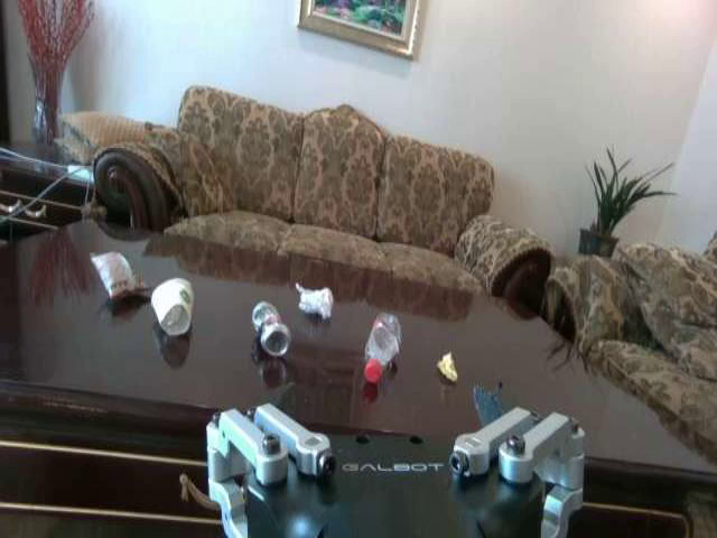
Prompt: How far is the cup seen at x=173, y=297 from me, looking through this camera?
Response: Maybe 75 cm.

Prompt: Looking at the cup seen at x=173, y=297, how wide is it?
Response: 8 cm or so.

